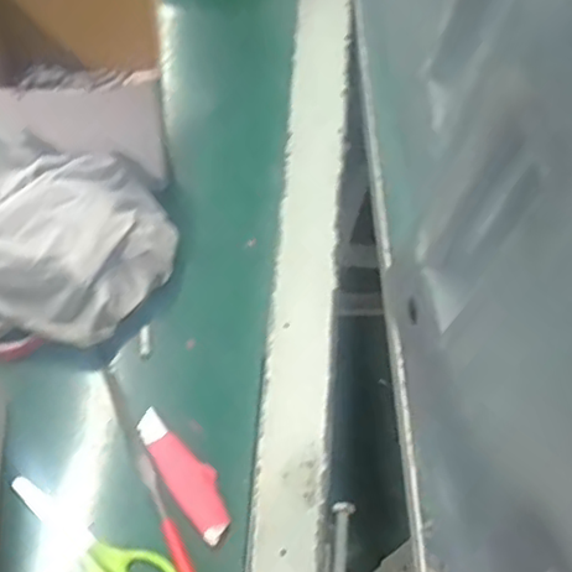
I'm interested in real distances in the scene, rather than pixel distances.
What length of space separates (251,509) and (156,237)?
202 millimetres

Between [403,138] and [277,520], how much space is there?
1.069 feet

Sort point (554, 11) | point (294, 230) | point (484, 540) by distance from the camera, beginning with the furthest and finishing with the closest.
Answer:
point (294, 230) → point (484, 540) → point (554, 11)

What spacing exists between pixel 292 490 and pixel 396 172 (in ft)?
0.930

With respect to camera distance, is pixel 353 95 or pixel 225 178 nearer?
pixel 225 178

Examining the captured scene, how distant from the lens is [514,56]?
392mm

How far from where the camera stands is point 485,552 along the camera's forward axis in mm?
439

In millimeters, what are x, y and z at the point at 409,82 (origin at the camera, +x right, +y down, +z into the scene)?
(99, -163, 635)

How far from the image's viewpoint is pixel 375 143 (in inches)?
26.53

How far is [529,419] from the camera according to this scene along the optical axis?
43.1 centimetres

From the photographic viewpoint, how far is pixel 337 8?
74.1 cm

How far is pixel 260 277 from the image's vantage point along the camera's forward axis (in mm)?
590

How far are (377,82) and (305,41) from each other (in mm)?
82

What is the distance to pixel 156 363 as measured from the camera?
549mm

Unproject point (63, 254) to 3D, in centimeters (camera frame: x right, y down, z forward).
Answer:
(-15.0, -2.1, 50.9)

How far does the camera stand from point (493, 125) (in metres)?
0.421

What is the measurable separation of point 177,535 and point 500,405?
0.712 ft

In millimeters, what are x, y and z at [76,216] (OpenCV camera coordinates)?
(-142, -47, 511)

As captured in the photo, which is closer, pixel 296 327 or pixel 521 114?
pixel 521 114

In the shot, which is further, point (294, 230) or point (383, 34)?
point (383, 34)

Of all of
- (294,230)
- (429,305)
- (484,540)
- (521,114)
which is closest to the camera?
(521,114)

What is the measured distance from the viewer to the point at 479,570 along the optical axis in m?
0.446

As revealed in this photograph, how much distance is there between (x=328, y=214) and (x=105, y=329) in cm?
20.0
